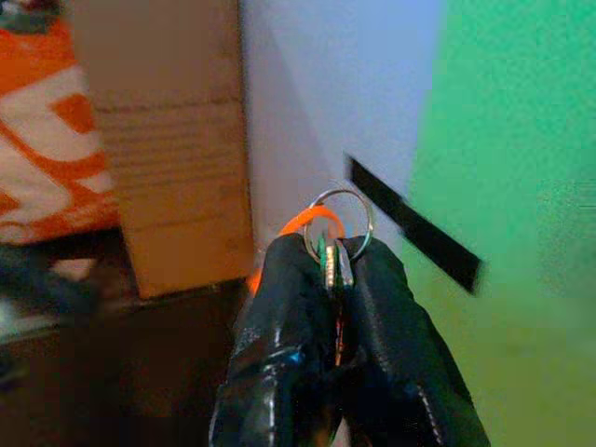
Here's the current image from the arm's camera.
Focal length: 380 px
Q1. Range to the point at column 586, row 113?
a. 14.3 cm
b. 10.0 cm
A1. b

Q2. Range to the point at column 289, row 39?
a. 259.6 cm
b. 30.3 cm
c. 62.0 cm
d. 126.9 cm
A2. b

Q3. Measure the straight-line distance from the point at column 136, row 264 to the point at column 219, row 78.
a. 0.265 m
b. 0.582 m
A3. a

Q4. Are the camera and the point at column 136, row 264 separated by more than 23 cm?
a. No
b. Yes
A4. b

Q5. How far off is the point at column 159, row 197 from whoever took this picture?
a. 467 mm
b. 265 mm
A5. a

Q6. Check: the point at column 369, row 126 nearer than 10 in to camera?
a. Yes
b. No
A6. a

